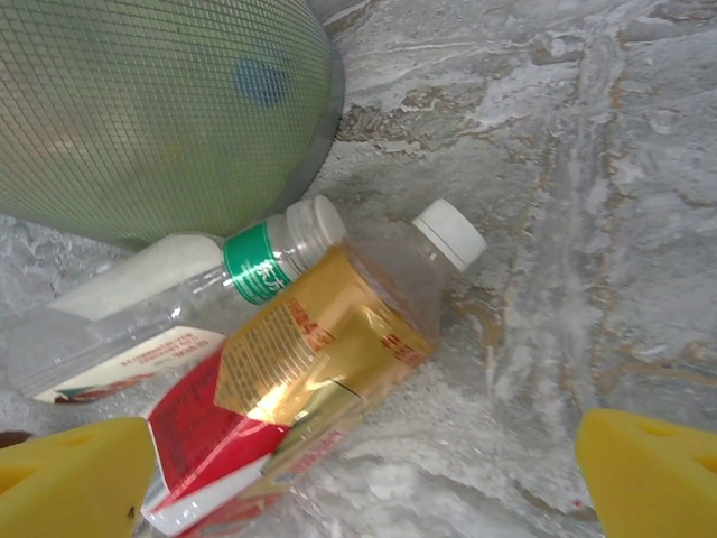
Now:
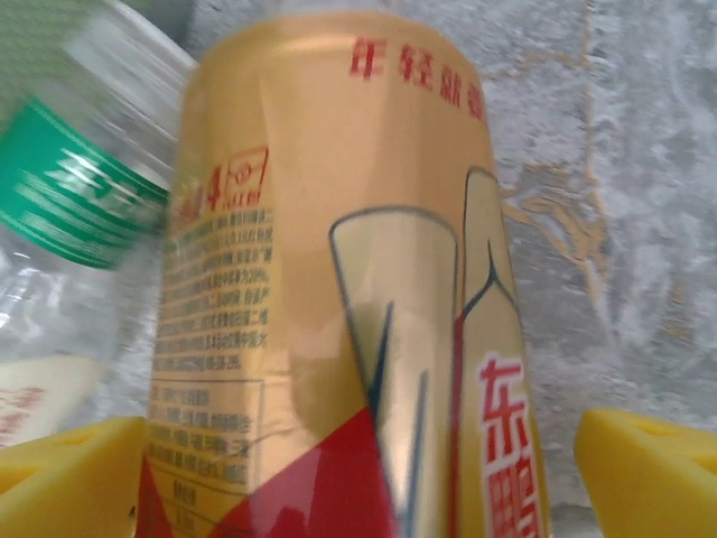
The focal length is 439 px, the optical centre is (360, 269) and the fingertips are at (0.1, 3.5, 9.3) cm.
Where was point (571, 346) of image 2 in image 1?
[468, 391]
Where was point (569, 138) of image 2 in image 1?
[500, 275]
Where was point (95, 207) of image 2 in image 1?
[263, 282]
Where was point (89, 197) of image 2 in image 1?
[263, 278]
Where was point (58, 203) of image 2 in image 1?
[251, 275]
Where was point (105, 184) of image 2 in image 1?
[272, 275]
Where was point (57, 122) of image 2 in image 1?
[267, 244]
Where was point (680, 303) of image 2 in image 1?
[531, 382]
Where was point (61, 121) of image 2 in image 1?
[269, 244]
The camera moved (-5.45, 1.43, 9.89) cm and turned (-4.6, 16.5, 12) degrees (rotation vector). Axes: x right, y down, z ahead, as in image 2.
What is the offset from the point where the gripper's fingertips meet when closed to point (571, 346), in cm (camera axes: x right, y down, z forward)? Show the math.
Same point in image 1: (468, 391)
Lens distortion: small
Corrected for the turn = (468, 391) rotated by (4.6, -16.5, -12) degrees = (358, 339)
Shift in x = 358 - 571 = -213 px
Pixels from centre = 358 - 360 = -2 px
Depth = (focal length * move right - pixels from centre * move ahead) / shift = (439 * (-5.45) - (-2) * 9.89) / (-213) = (-2392.55 - (-19.78)) / (-213) = -2372.77 / (-213) = 11.1 cm
Right of the camera = (x - centre x) * depth / focal length = (571 - 360) * 11.1 / 439 = 5.3 cm
Down from the camera = (y - centre y) * depth / focal length = (346 - 269) * 11.1 / 439 = 1.9 cm
Offset = (right, down, depth) - fingertips = (5.3, 1.9, 11.1) - (0.1, 3.5, 9.3) = (5.2, -1.6, 1.8) cm
Between the fingers? no
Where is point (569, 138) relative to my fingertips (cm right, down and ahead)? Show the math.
Same point in image 1: (500, 275)
Lens distortion: small
Corrected for the turn = (500, 275) rotated by (4.6, -16.5, -12) degrees = (365, 225)
Shift in x = 365 - 569 = -204 px
Pixels from centre = 365 - 360 = 5 px
Depth = (focal length * move right - pixels from centre * move ahead) / shift = (439 * (-5.45) - 5 * 9.89) / (-204) = (-2392.55 - 49.45) / (-204) = -2442 / (-204) = 12.0 cm
Right of the camera = (x - centre x) * depth / focal length = (569 - 360) * 12.0 / 439 = 5.7 cm
Down from the camera = (y - centre y) * depth / focal length = (138 - 269) * 12.0 / 439 = -3.6 cm
Offset = (right, down, depth) - fingertips = (5.7, -3.6, 12.0) - (0.1, 3.5, 9.3) = (5.6, -7.1, 2.7) cm
Between the fingers? no
